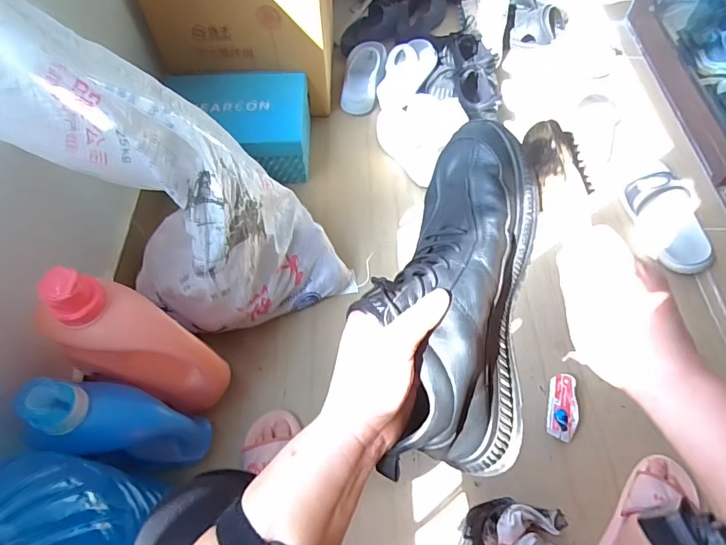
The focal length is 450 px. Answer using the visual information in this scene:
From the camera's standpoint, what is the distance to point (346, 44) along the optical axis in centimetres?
141.4

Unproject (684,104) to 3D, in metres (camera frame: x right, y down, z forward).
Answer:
(0.861, -0.451, 1.206)

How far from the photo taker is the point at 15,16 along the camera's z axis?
51.3cm

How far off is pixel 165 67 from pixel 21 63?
0.810 metres

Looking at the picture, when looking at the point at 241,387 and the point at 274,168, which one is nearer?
the point at 241,387

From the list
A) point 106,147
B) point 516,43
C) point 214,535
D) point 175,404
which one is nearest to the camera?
point 214,535

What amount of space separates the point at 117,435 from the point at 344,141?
851 mm

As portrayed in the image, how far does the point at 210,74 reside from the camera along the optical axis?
1.156 metres

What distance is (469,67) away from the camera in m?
1.186

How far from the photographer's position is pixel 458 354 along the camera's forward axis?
11.89 inches

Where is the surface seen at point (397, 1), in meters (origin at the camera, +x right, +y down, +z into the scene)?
(0.108, -0.856, 1.422)

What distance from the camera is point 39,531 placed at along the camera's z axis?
0.409 meters

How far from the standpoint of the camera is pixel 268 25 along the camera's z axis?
101.7 centimetres

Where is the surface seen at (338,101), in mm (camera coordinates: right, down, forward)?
(-68, -480, 1261)

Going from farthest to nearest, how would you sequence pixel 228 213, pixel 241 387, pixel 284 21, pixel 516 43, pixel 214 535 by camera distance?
pixel 516 43 > pixel 284 21 > pixel 241 387 > pixel 228 213 > pixel 214 535

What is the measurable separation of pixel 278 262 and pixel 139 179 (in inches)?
11.14

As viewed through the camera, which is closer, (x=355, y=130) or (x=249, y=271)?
(x=249, y=271)

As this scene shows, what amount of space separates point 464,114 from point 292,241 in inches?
23.35

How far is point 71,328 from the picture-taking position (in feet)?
1.807

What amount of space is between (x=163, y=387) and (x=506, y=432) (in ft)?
1.838

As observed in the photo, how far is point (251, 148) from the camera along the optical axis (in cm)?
100.0

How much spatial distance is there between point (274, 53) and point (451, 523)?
105.6 centimetres

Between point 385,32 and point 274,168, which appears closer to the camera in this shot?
point 274,168
